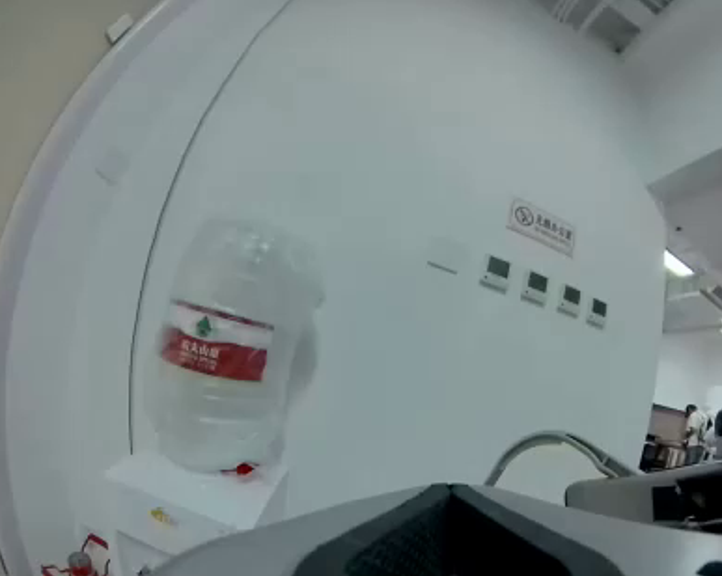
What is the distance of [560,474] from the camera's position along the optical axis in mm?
589

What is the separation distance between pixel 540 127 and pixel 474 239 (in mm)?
603

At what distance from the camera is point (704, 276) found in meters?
2.136

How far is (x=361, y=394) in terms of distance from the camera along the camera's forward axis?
0.665 meters

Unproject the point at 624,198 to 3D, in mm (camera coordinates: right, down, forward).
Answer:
(1034, -442, 843)

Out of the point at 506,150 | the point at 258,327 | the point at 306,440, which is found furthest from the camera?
the point at 506,150

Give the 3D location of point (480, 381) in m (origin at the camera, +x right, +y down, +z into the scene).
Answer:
(0.312, 0.246, 0.670)

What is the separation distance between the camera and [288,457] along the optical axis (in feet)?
2.052

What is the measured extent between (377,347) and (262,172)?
57.7 cm

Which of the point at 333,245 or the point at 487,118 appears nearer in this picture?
the point at 333,245

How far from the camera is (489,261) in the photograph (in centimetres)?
75.1

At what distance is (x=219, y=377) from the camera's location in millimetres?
437

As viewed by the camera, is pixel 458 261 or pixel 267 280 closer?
pixel 267 280

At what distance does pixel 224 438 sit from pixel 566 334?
914 millimetres

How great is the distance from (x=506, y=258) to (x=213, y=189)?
84.7 centimetres

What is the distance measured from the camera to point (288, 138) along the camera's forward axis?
83.1cm

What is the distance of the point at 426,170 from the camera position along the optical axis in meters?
0.815

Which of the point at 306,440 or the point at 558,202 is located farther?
the point at 558,202

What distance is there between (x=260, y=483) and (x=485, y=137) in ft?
3.779

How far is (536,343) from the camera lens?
2.280 ft

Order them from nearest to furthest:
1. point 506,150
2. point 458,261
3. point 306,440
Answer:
point 306,440
point 458,261
point 506,150

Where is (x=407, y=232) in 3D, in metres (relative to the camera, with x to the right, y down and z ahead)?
(0.121, -0.154, 0.766)

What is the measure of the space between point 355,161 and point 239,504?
851mm
